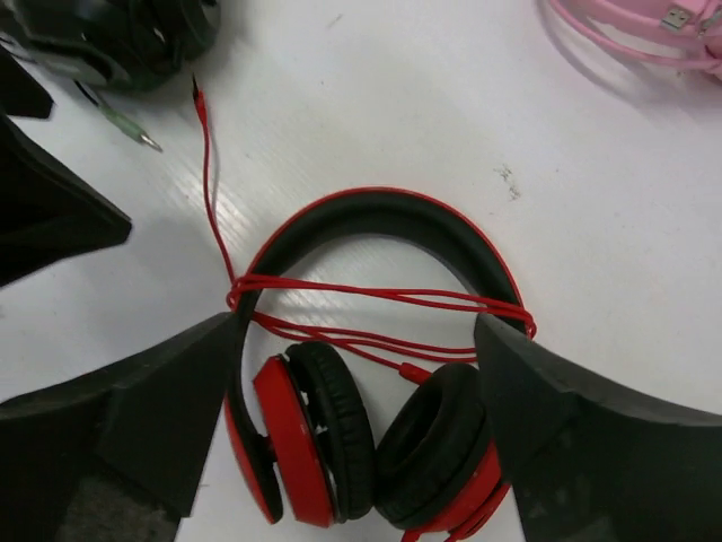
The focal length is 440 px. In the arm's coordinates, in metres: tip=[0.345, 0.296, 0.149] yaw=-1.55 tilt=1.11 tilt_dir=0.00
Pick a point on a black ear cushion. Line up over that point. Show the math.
Black ear cushion: at (322, 375)
Where the gripper would land: (350, 348)
Gap right in the image ≈ -0.013 m
Gap up in the image ≈ -0.017 m
Image right, in the arm's axes = (cos(yaw), sin(yaw)) = (cos(-1.55), sin(-1.55)) = (0.021, -1.000)
Image up, in the arm's axes = (-sin(yaw), cos(yaw)) = (1.000, 0.021)
Move = gap right × image right + gap up × image up = -0.013 × (0.021, -1.000) + (-0.017) × (1.000, 0.021) = (-0.017, 0.013) m
New position = tip + move = (0.345, 0.296) + (-0.017, 0.013) = (0.328, 0.309) m
Distance to move = √((-0.017)² + 0.013²) = 0.021 m
Already lined up (within 0.02 m)? 0.021 ≥ 0.02, so no
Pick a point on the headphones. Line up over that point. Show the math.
Headphones: at (432, 474)
Where the gripper would land: (350, 348)
Gap right in the image ≈ 0.037 m
Gap up in the image ≈ -0.059 m
Image right, in the arm's axes = (cos(yaw), sin(yaw)) = (cos(-1.55), sin(-1.55)) = (0.021, -1.000)
Image up, in the arm's axes = (-sin(yaw), cos(yaw)) = (1.000, 0.021)
Move = gap right × image right + gap up × image up = 0.037 × (0.021, -1.000) + (-0.059) × (1.000, 0.021) = (-0.058, -0.038) m
New position = tip + move = (0.345, 0.296) + (-0.058, -0.038) = (0.287, 0.258) m
Distance to move = √((-0.058)² + (-0.038)²) = 0.069 m
Already lined up (within 0.02 m)? 0.069 ≥ 0.02, so no
